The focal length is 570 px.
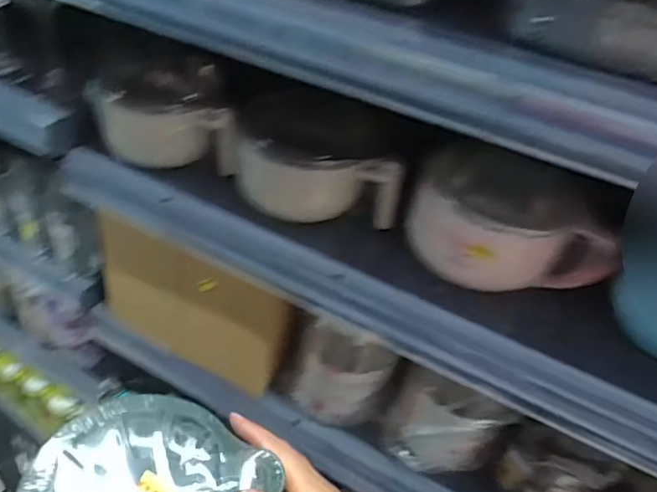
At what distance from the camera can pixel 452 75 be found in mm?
460

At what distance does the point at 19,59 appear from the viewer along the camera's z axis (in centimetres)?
65.8

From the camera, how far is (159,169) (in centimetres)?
63.7

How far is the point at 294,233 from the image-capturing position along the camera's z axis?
2.169ft

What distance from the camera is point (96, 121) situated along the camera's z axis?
637 millimetres

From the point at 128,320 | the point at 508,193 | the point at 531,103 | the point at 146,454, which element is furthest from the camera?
the point at 128,320

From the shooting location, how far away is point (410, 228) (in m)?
0.61

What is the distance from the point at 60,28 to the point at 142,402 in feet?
1.64

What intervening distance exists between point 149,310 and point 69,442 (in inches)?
18.74

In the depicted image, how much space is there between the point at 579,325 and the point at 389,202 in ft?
0.72

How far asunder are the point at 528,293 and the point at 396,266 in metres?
0.13

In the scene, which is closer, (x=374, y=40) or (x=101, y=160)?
(x=374, y=40)

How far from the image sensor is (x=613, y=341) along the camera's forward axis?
0.59m

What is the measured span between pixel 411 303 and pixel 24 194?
0.58 m

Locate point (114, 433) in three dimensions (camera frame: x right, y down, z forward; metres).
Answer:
(-0.129, 0.114, 0.318)

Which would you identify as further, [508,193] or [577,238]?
[508,193]

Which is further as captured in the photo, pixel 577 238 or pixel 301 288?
pixel 301 288

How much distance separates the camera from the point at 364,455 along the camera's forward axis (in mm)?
760

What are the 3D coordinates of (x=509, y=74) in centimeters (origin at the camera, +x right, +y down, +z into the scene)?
(12.5, -12.2, 44.5)

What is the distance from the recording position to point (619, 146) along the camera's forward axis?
16.12 inches

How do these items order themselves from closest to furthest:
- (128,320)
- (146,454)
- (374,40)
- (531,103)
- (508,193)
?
(146,454), (531,103), (374,40), (508,193), (128,320)

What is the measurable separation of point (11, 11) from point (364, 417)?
2.172 ft

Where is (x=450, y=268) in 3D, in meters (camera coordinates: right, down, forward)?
(0.115, 0.024, 0.584)
